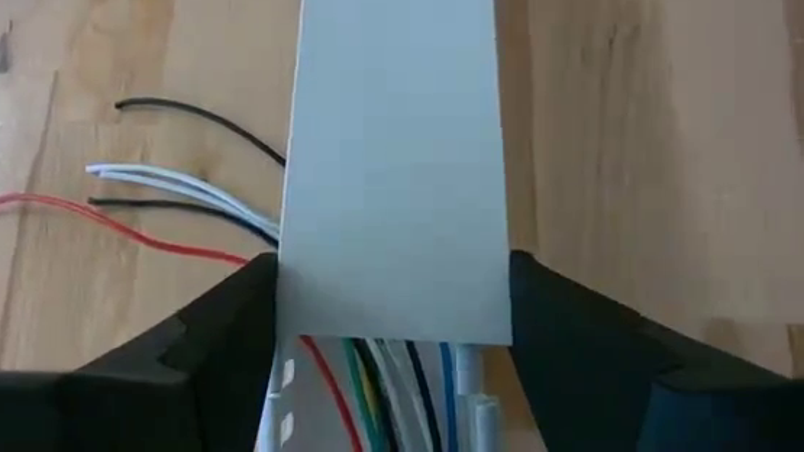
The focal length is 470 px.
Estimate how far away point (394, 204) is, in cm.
10.1
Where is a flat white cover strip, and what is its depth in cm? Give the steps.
Pixel: (394, 134)
Endpoints: (290, 138), (501, 138)
Size in the image = 501 - 290 = 211 px
Physical size ≈ 4.8 cm
Distance = focal length · physical size / size in the image = 470 · 4.8 / 211 = 10.7 cm
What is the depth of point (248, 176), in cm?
15.9
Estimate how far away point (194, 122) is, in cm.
16.5
